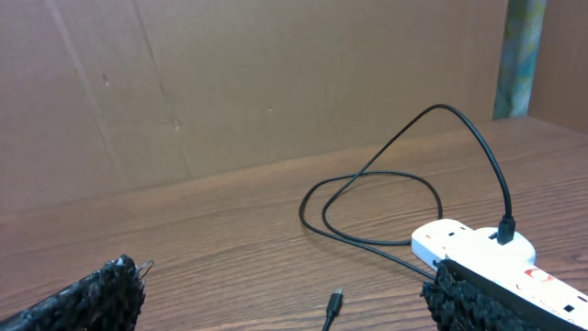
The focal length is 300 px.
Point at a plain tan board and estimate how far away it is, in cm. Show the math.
Pixel: (299, 77)
Opposite edges: (166, 88), (494, 88)
Size in pixels = 494 - 166 = 328 px
True size ≈ 66.8 cm
Distance = focal length × true size / size in pixels = 300 × 66.8 / 328 = 61.1 cm
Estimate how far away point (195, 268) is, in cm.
38.0
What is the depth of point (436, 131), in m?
0.643
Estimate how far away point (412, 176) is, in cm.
48.4
